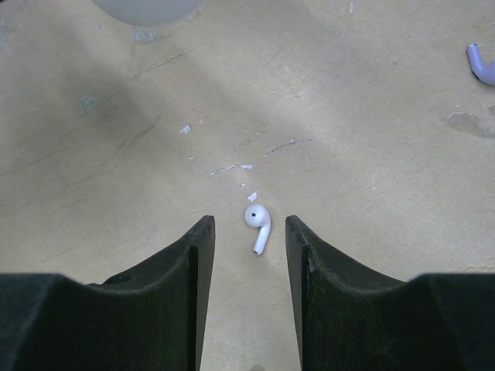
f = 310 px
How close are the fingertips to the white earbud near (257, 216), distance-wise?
around 0.053 metres

